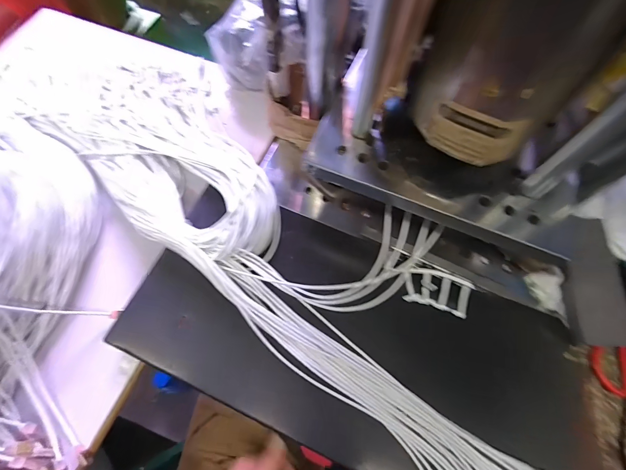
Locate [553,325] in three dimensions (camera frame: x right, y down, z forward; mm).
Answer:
(311, 117, 409)

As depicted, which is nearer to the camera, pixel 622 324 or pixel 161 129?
pixel 622 324

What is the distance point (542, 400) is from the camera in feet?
1.270

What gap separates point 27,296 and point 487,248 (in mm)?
602

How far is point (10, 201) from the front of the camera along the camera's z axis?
391mm

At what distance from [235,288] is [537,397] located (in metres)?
0.398

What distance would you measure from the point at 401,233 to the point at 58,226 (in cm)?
45.8

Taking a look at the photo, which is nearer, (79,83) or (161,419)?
(79,83)

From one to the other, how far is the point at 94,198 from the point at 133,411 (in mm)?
739

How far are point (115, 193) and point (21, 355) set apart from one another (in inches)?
9.21

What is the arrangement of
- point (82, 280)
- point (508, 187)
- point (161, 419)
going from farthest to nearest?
point (161, 419), point (82, 280), point (508, 187)

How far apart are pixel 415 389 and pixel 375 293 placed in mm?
178

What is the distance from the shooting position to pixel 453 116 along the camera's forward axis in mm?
278

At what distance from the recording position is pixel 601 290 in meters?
0.383

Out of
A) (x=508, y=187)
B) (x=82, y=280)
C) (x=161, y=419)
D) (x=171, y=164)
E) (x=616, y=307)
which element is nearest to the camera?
(x=508, y=187)

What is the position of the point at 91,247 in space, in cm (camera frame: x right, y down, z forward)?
(-31.9, 1.7, 45.6)

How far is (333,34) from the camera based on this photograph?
1.148 feet

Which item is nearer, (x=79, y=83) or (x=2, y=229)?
(x=2, y=229)

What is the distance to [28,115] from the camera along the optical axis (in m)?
0.541

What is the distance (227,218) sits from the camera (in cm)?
39.4

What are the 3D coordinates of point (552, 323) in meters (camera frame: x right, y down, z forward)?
(0.310, 0.115, 0.409)

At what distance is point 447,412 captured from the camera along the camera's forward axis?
0.436m

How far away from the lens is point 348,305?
1.367ft
